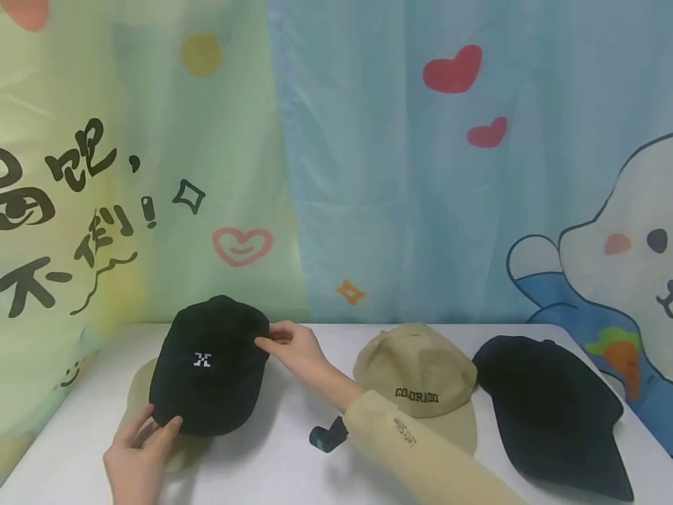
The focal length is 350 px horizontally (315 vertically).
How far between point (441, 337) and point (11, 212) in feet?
2.285

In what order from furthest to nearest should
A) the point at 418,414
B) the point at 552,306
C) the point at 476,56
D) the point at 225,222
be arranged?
the point at 552,306 > the point at 225,222 > the point at 418,414 > the point at 476,56

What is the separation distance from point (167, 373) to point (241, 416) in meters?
0.139

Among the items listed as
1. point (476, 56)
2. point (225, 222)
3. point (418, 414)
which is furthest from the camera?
point (225, 222)

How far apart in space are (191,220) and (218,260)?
0.116 metres

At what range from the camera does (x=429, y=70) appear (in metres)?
0.515

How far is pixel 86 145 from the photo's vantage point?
0.474 m

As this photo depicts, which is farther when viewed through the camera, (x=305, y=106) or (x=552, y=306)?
(x=552, y=306)

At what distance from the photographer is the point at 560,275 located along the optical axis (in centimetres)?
69.9

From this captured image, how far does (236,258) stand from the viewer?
0.706 meters

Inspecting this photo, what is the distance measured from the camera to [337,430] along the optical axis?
0.452m

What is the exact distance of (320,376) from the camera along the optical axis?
0.493m

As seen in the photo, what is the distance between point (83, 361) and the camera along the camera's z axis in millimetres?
644

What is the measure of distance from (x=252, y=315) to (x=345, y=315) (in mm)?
282

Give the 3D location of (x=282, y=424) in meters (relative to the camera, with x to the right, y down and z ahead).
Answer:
(-0.092, 0.323, 0.576)

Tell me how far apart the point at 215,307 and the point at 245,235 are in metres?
0.181

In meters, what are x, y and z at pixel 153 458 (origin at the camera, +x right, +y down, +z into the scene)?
(-0.226, 0.287, 0.402)

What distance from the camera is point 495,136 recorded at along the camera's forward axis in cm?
56.7

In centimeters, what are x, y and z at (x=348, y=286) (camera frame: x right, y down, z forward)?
(2.4, 7.9, 73.1)

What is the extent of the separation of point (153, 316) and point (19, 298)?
30.7 cm

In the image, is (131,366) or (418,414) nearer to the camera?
(418,414)

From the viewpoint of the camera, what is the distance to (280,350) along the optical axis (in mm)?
515
